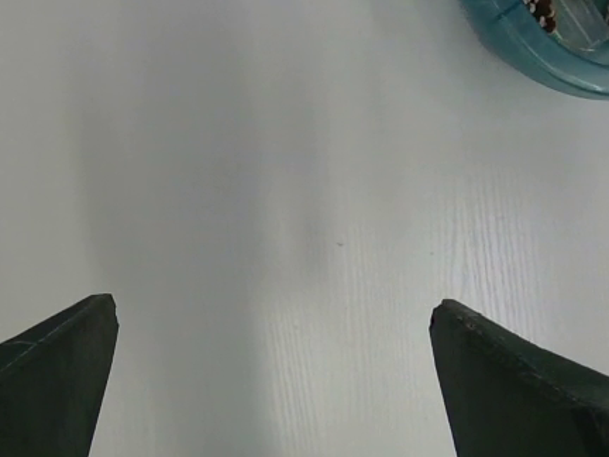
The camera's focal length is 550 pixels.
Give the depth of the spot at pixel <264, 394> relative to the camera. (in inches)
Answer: 14.3 in
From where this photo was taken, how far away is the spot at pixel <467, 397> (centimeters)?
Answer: 12.3 cm
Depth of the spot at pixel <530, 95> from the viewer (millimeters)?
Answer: 378 mm
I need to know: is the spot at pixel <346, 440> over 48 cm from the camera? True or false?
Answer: False
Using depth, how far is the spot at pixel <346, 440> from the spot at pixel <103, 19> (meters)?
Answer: 0.320 m
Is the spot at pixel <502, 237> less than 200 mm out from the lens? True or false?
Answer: False
